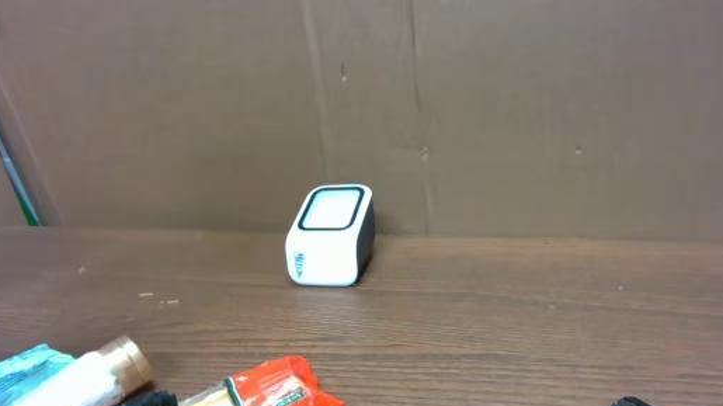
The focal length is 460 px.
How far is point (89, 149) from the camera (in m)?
0.821
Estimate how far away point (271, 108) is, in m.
0.660
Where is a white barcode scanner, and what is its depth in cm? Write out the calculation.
Pixel: (332, 231)
Opposite edges: (288, 235), (374, 235)
Apparent size = 374 - 288 = 86 px
Actual size ≈ 10.6 cm
Depth = focal length * actual size / apparent size = 460 * 10.6 / 86 = 56.7 cm
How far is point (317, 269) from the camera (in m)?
0.538
